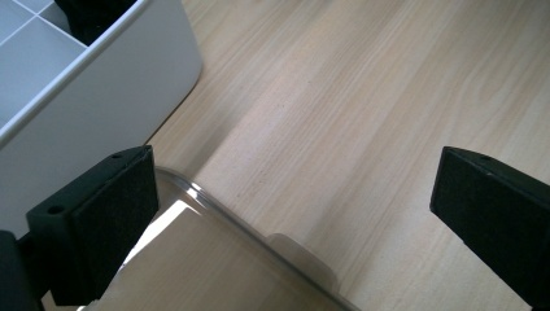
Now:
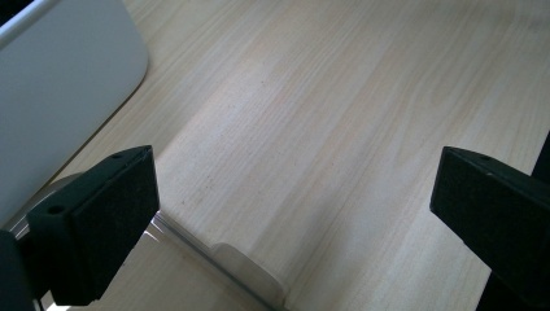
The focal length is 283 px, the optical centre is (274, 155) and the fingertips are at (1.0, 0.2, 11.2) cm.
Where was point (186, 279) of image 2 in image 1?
[245, 265]
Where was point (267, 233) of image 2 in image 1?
[320, 225]
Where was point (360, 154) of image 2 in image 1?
[407, 150]
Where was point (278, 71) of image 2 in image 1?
[324, 72]
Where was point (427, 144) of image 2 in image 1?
[476, 140]
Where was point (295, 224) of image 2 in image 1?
[346, 217]
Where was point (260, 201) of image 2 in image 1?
[311, 195]
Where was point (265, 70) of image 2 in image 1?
[311, 71]
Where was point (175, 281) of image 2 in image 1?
[235, 267]
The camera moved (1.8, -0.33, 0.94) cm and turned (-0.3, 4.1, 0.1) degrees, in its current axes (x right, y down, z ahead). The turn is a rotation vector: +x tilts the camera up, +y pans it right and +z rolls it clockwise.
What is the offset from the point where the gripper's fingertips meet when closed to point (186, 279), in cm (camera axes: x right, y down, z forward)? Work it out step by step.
Match in image 1: (245, 265)
Lens distortion: small
Corrected for the turn = (245, 265) rotated by (0.3, -4.1, -0.1) degrees = (225, 264)
Parallax in x = 225 - 186 = 39 px
Pixels from centre = 225 - 274 = -49 px
Depth = (focal length × move right - pixels from centre × move ahead) / parallax = (283 × 1.8 - (-49) × 0.94) / 39 = (509.4 - (-46.06)) / 39 = 555.46 / 39 = 14.2 cm
Right of the camera = (x - centre x) × depth / focal length = (186 - 274) × 14.2 / 283 = -4.4 cm
Down from the camera = (y - centre y) × depth / focal length = (279 - 155) × 14.2 / 283 = 6.2 cm
Offset = (right, down, depth) - fingertips = (-4.4, 6.2, 14.2) - (1.0, 0.2, 11.2) = (-5.4, 6.0, 3.0) cm
Between the fingers? no
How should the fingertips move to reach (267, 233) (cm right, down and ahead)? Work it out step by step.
Match in image 1: (320, 225)
Lens distortion: small
Corrected for the turn = (320, 225) rotated by (0.3, -4.1, -0.1) degrees = (299, 223)
Parallax in x = 299 - 267 = 32 px
Pixels from centre = 299 - 274 = 25 px
Depth = (focal length × move right - pixels from centre × move ahead) / parallax = (283 × 1.8 - 25 × 0.94) / 32 = (509.4 - 23.5) / 32 = 485.9 / 32 = 15.2 cm
Right of the camera = (x - centre x) × depth / focal length = (267 - 274) × 15.2 / 283 = -0.4 cm
Down from the camera = (y - centre y) × depth / focal length = (233 - 155) × 15.2 / 283 = 4.2 cm
Offset = (right, down, depth) - fingertips = (-0.4, 4.2, 15.2) - (1.0, 0.2, 11.2) = (-1.4, 4.0, 4.0) cm
Between the fingers? no
